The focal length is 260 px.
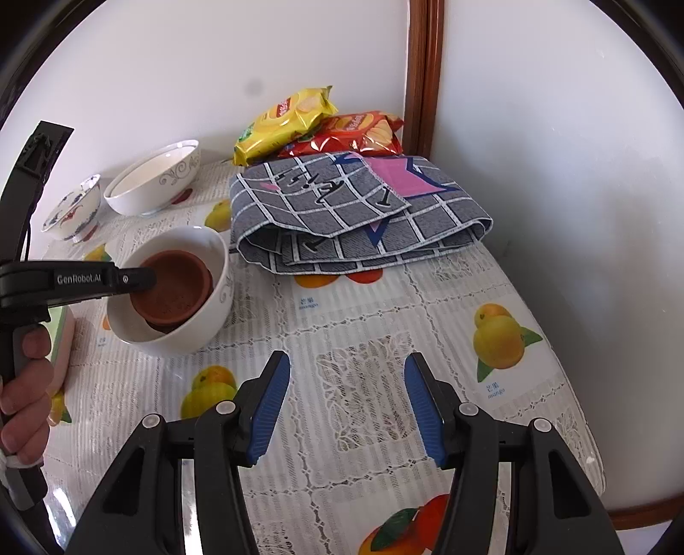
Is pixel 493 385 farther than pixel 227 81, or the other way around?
pixel 227 81

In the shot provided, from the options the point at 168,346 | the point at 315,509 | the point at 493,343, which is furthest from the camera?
the point at 493,343

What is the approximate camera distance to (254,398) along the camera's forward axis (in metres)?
0.08

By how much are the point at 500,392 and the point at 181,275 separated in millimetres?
280

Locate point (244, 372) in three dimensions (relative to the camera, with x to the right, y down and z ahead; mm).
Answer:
(-80, 63, 187)

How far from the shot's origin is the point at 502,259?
0.40m

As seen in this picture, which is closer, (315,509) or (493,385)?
(315,509)

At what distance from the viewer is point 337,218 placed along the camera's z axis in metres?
0.25

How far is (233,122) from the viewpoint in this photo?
41.0 centimetres

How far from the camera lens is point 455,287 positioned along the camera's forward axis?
0.778ft

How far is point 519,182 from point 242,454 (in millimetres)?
438

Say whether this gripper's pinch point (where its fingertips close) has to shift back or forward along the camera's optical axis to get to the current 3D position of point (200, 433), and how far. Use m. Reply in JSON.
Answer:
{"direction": "back", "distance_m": 0.070}

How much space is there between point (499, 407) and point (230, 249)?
0.30 meters

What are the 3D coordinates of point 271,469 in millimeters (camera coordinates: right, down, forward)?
(-51, 120, 142)

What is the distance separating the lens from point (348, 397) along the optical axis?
17.6cm

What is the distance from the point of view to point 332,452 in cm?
15.1

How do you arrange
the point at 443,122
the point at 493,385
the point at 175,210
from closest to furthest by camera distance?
the point at 493,385 → the point at 175,210 → the point at 443,122

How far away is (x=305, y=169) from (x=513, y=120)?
1.039ft

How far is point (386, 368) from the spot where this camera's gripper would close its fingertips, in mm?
70

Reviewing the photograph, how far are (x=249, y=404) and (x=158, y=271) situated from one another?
17.6 cm

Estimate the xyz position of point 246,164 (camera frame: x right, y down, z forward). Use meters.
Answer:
(-0.169, -0.213, 0.382)

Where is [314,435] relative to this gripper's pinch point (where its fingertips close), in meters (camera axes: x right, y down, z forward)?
(-0.024, 0.061, 0.030)

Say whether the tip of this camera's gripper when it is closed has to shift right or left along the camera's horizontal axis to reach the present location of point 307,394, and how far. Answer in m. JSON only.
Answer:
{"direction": "left", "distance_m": 0.030}

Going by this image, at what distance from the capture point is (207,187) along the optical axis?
37.2 centimetres

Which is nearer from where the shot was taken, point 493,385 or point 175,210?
point 493,385

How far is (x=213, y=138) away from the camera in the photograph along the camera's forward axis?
0.42 metres

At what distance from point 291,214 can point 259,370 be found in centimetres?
14.3
